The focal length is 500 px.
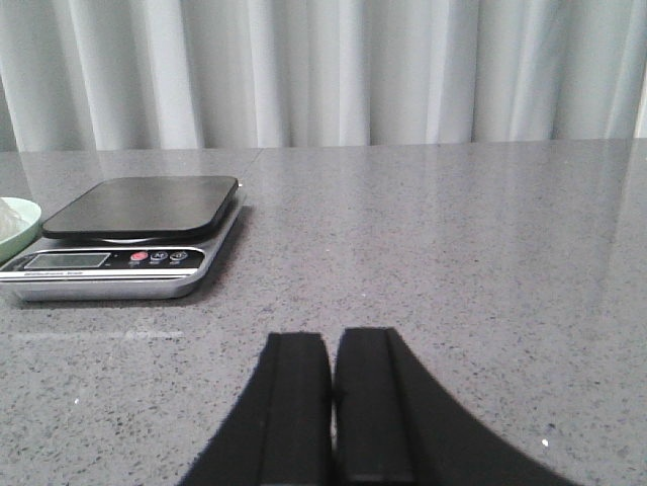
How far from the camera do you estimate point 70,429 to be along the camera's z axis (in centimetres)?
24.1

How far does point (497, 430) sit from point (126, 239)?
0.290 m

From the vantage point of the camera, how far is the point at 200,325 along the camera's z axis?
0.320 m

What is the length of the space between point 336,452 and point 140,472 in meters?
0.170

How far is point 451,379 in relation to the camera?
0.265 metres

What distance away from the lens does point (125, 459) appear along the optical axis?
224mm

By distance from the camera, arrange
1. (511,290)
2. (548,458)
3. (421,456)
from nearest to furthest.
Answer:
(421,456) < (548,458) < (511,290)

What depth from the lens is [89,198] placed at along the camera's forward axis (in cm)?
44.8

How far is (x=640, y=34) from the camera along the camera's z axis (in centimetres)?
69.7

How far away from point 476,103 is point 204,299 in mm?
593

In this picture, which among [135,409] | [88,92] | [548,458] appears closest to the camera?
[548,458]

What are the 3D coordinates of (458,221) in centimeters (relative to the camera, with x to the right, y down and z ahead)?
(13.0, -0.9, 46.9)

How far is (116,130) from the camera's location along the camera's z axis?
81.1 cm

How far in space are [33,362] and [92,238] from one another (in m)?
0.118

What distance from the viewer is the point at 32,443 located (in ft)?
0.766

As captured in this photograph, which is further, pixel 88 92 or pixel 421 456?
pixel 88 92

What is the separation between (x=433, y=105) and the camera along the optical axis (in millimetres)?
767

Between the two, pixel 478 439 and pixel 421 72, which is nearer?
pixel 478 439

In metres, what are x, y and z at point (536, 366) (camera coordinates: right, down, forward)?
(0.117, 0.073, 0.273)

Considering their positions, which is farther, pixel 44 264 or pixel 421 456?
pixel 44 264

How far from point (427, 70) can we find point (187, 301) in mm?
555

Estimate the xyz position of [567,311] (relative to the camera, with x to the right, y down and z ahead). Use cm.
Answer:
(15.9, 5.1, 32.2)
